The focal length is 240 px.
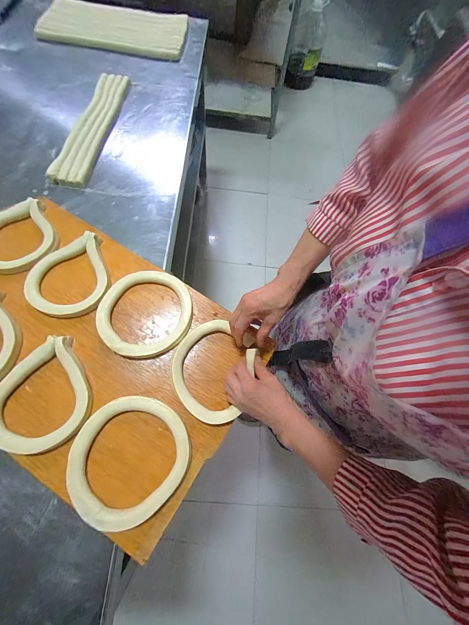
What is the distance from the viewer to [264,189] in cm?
179.3

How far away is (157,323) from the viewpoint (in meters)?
0.479

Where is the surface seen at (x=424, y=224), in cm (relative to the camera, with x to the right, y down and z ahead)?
(13.1, -6.1, 16.6)

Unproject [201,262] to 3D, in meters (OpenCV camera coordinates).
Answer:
(-0.201, -0.302, 1.439)

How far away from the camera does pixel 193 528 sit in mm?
1009

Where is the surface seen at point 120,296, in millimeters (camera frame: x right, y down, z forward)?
(-231, -32, 488)

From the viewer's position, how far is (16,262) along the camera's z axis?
494 millimetres

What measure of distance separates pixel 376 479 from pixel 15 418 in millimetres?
530

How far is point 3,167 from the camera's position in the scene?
0.629 meters

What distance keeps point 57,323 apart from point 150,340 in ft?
0.582

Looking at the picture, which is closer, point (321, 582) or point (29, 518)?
point (29, 518)

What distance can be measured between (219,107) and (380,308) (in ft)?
7.527

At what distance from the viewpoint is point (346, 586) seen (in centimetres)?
109.3

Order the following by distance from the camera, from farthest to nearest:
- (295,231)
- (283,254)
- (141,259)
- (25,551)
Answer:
(295,231)
(283,254)
(141,259)
(25,551)

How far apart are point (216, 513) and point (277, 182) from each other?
210.8 centimetres

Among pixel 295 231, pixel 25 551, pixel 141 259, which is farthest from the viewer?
pixel 295 231

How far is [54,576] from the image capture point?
1.104ft

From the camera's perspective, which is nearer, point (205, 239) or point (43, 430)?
point (43, 430)

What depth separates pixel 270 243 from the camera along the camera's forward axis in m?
1.632

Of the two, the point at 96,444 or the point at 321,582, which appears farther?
the point at 321,582

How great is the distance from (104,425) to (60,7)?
57.59 inches

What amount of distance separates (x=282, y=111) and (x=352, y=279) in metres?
2.607

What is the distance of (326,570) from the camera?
108.4 centimetres
